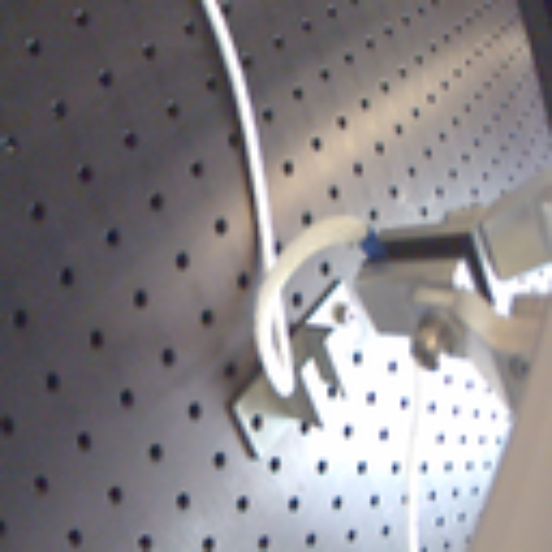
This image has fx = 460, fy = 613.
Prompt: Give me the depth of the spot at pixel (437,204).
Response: Around 31.8 cm.

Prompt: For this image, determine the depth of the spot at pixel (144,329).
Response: 19.3 cm.

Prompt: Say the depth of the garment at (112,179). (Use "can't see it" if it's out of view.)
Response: can't see it

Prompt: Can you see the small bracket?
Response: yes

